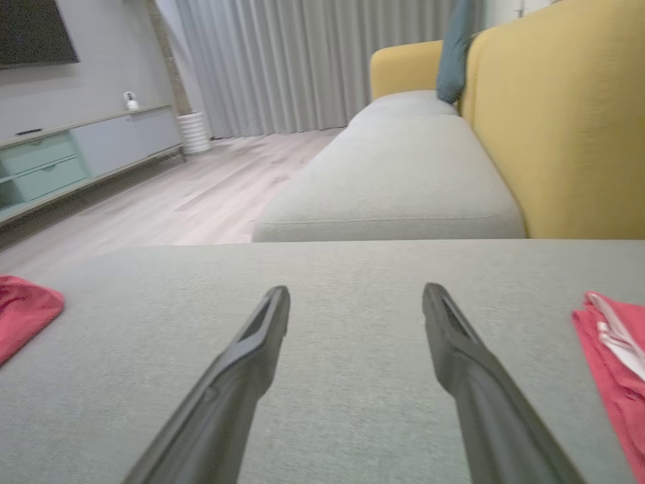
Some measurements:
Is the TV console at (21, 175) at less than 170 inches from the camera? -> Yes.
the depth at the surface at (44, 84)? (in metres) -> Around 2.383 metres.
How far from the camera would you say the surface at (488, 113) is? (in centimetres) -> Around 105.7 centimetres.
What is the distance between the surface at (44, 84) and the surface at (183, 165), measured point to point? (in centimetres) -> Around 105.0 centimetres.
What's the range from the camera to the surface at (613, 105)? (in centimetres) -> Around 40.9 centimetres.
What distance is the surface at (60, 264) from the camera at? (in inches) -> Around 60.5 inches.
